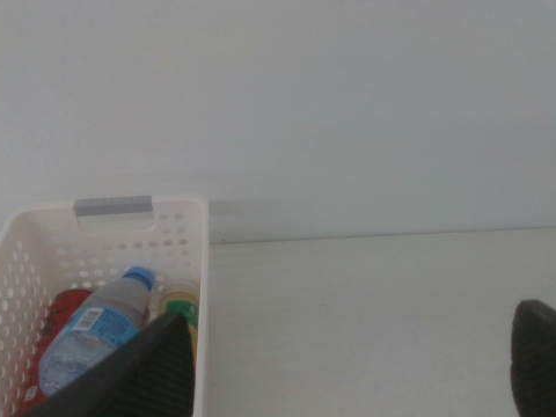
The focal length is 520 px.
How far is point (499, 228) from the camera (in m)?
0.738
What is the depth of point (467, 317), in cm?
60.2
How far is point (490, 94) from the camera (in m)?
0.594
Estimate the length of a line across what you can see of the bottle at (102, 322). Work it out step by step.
True span ~ 13.5 cm
Edge pixels: (39, 369), (152, 286)
Span in the image = sqrt((152 - 39)**2 + (369 - 286)**2) = 140 px
